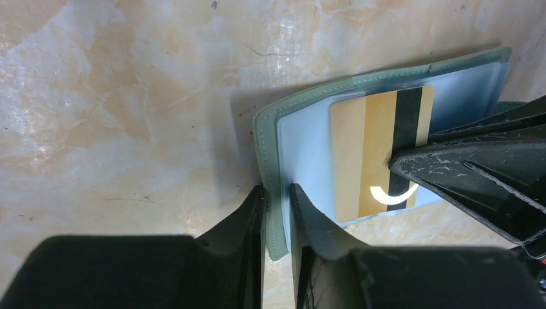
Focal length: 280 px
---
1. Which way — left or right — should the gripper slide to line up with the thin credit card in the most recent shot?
right
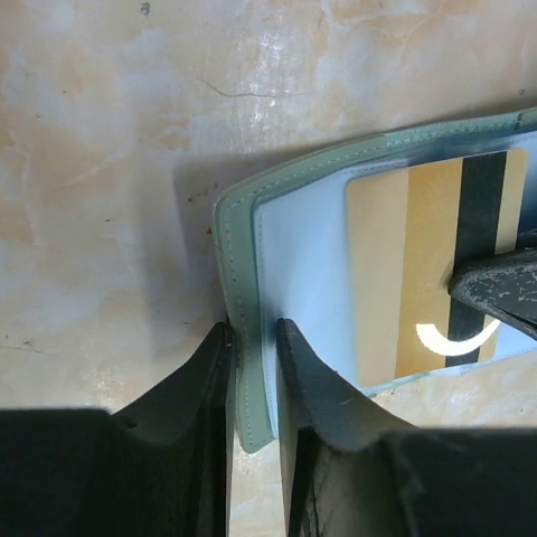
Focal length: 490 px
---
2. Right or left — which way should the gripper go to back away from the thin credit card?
left
